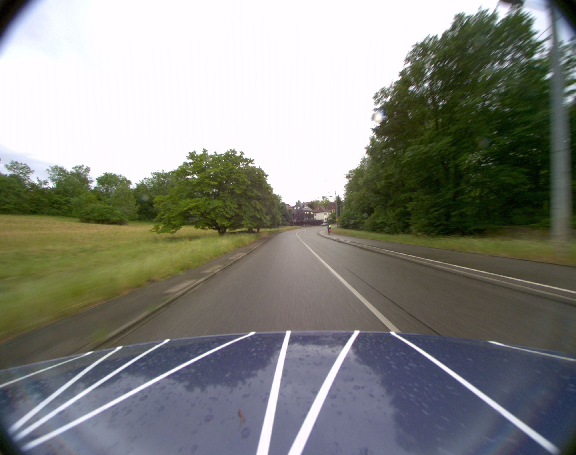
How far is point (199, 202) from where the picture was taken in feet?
66.1

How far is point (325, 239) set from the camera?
81.1 feet

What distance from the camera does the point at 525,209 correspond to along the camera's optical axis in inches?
502

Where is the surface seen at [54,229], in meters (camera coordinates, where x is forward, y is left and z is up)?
(30.74, 35.63, 0.03)

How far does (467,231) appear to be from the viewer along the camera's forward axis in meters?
14.7

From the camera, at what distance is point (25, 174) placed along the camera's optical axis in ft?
175

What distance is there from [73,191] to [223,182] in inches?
2802

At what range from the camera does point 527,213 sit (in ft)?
41.8

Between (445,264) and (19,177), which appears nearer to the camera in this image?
(445,264)

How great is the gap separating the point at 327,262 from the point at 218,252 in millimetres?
6092

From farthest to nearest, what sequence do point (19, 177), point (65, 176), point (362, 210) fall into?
1. point (65, 176)
2. point (19, 177)
3. point (362, 210)

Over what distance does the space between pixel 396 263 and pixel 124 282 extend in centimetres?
971

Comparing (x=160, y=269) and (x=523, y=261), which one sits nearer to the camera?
(x=160, y=269)

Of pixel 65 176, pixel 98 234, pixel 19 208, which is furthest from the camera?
pixel 65 176

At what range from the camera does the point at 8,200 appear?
4402 centimetres

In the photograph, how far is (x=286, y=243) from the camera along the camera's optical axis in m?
20.2

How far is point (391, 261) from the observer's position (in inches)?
364

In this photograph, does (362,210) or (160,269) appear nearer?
(160,269)

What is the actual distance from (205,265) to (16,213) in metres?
69.6

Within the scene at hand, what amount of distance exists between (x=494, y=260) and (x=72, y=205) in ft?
228

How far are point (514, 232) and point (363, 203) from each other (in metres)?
28.7

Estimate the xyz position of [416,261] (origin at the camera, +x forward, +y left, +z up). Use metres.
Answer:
(8.64, -5.43, -1.35)

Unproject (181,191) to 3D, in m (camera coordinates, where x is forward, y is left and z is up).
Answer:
(25.95, 13.78, 4.90)
